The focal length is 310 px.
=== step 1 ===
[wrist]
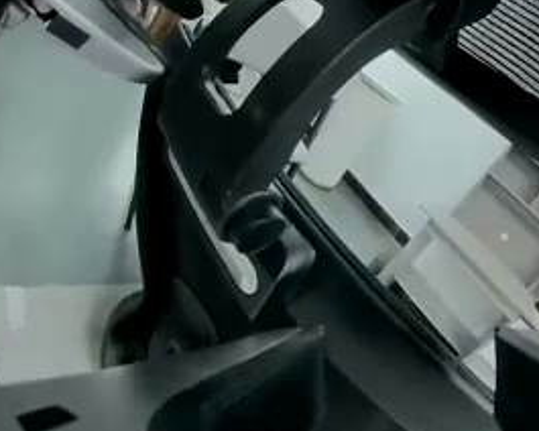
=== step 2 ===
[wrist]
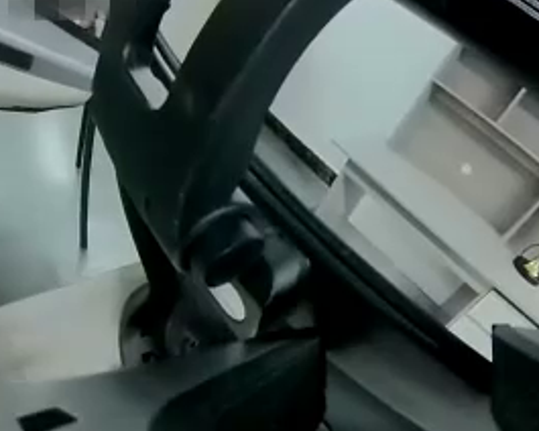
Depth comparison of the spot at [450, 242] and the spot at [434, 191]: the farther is the spot at [434, 191].
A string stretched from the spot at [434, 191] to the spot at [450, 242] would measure 0.3m.
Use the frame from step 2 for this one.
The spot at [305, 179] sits 1.6m from the camera.
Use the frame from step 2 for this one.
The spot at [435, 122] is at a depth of 1.1m.
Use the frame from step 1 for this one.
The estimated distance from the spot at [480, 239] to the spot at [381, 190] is 0.7m.
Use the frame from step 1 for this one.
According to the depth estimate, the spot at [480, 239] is 1.5m from the camera.
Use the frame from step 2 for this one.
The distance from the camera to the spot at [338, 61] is 1.4m.
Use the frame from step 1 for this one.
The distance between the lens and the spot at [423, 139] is 1.7m.
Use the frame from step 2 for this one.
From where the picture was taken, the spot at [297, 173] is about 1.6m away.
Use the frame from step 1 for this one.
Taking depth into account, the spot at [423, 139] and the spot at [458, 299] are 1.0m apart.
